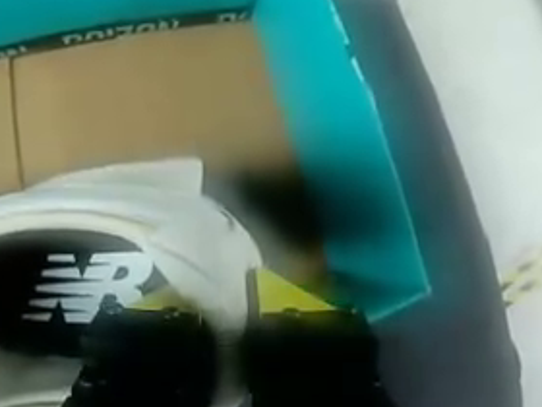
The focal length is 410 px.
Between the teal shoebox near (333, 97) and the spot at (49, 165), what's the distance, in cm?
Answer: About 25.3 cm
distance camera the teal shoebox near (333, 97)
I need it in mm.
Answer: About 282 mm
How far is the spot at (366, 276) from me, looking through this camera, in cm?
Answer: About 30.5 cm
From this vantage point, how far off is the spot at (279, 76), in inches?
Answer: About 14.4 in
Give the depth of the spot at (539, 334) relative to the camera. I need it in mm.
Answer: About 1388 mm
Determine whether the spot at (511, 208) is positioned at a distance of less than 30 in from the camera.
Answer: No
